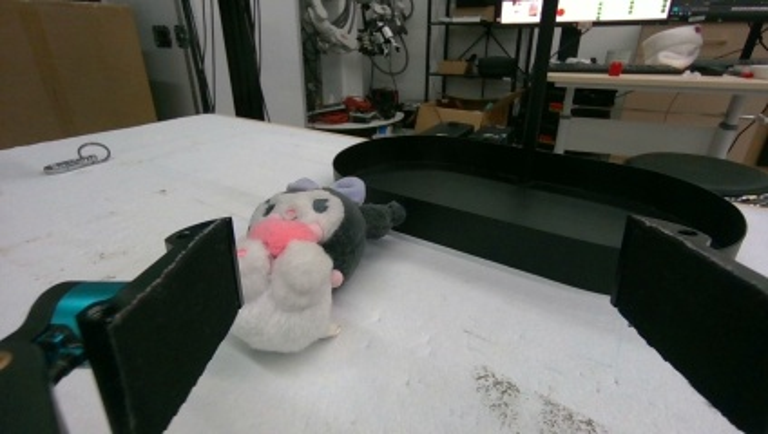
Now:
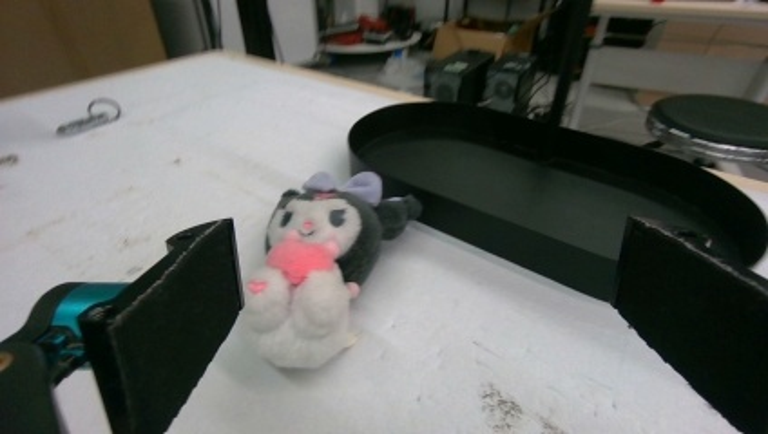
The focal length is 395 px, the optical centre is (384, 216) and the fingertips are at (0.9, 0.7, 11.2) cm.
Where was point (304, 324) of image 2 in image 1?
[284, 292]
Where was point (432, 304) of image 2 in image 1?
[419, 300]
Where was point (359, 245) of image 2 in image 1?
[343, 230]
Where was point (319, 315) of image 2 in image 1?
[300, 280]
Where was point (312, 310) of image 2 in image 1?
[292, 274]
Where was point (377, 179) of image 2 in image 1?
[361, 183]
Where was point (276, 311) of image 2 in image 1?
[254, 279]
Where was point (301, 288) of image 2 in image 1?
[281, 257]
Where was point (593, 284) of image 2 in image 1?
[587, 276]
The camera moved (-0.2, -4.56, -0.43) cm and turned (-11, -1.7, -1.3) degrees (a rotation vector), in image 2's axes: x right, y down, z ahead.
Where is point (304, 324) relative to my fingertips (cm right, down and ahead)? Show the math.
In image 1: (284, 292)
Lens distortion: small
With the camera's turn undone = (284, 292) rotated by (11, 1.7, 1.3) degrees = (297, 213)
Disparity in y = 213 − 324 = -111 px
Pixels from centre = 213 − 216 = -3 px
Depth = (focal length × move down − pixels from centre × move ahead) / disparity = (395 × (-4.56) − (-3) × (-0.43)) / (-111) = (-1801.2 − 1.29) / (-111) = -1802.49 / (-111) = 16.2 cm
Right of the camera = (x − centre x) × depth / focal length = (304 − 384) × 16.2 / 395 = -3.3 cm
Down from the camera = (y − centre y) × depth / focal length = (324 − 216) × 16.2 / 395 = 4.4 cm
Offset = (right, down, depth) − fingertips = (-3.3, 4.4, 16.2) − (0.9, 0.7, 11.2) = (-4.2, 3.7, 5.0) cm
Is that point where the fingertips would close? no
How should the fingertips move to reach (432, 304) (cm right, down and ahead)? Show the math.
In image 1: (419, 300)
Lens distortion: small
With the camera's turn undone = (419, 300) rotated by (11, 1.7, 1.3) degrees = (429, 224)
Disparity in y = 224 − 304 = -80 px
Pixels from centre = 224 − 216 = 8 px
Depth = (focal length × move down − pixels from centre × move ahead) / disparity = (395 × (-4.56) − 8 × (-0.43)) / (-80) = (-1801.2 − (-3.44)) / (-80) = -1797.76 / (-80) = 22.5 cm
Right of the camera = (x − centre x) × depth / focal length = (432 − 384) × 22.5 / 395 = 2.7 cm
Down from the camera = (y − centre y) × depth / focal length = (304 − 216) × 22.5 / 395 = 5.0 cm
Offset = (right, down, depth) − fingertips = (2.7, 5.0, 22.5) − (0.9, 0.7, 11.2) = (1.8, 4.3, 11.3) cm
Is that point where the fingertips would close? no
